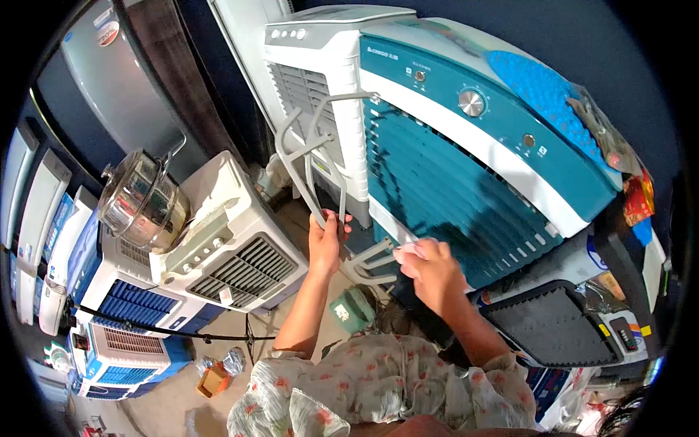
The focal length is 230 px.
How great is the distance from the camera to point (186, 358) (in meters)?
1.216

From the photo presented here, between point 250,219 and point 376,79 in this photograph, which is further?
point 250,219

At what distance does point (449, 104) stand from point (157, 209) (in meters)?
0.833

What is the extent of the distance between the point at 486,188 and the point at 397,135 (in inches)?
9.97

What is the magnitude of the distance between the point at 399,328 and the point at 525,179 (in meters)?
1.252

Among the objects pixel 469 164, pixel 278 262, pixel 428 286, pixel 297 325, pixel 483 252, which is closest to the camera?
pixel 428 286

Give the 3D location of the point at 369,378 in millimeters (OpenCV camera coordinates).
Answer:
(30, 194, 243)

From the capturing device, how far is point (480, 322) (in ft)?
0.948

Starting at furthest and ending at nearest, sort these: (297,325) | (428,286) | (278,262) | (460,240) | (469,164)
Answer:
(278,262) → (460,240) → (469,164) → (297,325) → (428,286)

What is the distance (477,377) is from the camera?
0.649 ft

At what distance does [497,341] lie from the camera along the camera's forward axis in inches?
10.89

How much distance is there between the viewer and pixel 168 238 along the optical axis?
1.778 ft

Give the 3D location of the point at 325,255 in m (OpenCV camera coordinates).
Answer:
(-0.034, 0.045, 0.366)

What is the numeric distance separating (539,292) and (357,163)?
0.783 m

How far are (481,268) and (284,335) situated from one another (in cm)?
59.0

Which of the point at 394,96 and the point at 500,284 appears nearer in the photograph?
the point at 394,96

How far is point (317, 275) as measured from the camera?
0.363 m

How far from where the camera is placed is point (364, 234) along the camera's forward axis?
1462 millimetres

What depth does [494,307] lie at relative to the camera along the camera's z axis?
26.07 inches

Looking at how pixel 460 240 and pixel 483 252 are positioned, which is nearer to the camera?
pixel 483 252

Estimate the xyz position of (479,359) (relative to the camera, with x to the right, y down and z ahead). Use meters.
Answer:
(0.231, 0.228, 0.288)

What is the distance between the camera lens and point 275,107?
1.013 m

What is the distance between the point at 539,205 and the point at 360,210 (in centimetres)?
106.8
